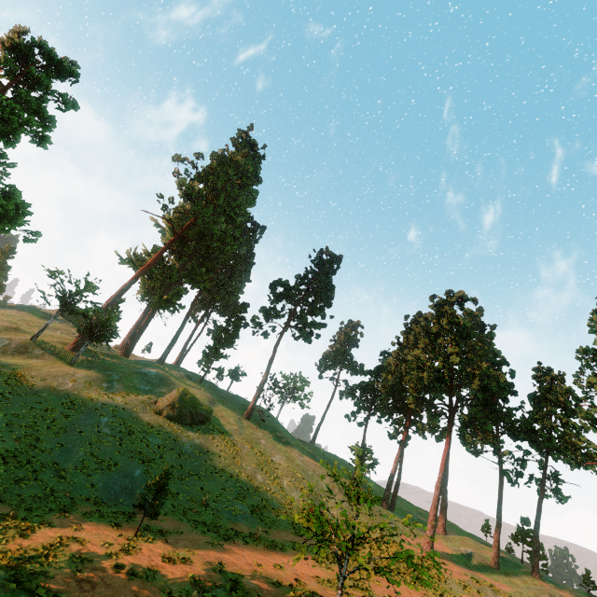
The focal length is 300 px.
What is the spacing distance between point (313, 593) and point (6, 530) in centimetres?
1566

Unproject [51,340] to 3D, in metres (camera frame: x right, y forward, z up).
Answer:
(-32.99, 39.91, -5.55)

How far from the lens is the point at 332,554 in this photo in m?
23.2

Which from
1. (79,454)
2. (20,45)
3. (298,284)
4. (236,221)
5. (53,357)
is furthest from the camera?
(298,284)

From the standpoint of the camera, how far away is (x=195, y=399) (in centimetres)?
3409

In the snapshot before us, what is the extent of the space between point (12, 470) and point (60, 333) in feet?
119

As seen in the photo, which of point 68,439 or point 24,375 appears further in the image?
point 24,375

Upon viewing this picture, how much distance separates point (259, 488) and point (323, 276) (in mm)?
39300

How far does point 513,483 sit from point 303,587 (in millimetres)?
29096

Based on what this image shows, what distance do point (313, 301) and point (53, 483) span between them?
4220 cm

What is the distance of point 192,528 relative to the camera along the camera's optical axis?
67.0 feet

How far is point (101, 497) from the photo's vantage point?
20141 millimetres

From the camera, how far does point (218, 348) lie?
5156 cm

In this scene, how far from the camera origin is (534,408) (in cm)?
3800

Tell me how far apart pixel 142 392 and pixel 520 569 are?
154 feet

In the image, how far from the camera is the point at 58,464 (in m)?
20.7

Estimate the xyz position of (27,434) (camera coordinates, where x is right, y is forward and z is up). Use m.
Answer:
(-19.65, 21.64, -9.84)

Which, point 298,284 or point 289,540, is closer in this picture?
point 289,540

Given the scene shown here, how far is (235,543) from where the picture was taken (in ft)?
65.2

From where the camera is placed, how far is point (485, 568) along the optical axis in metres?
31.3

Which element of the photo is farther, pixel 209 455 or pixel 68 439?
pixel 209 455

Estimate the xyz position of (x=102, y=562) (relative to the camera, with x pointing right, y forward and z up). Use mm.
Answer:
(-8855, 13461, -11926)

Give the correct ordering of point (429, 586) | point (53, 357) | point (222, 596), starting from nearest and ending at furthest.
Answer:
point (429, 586) → point (222, 596) → point (53, 357)
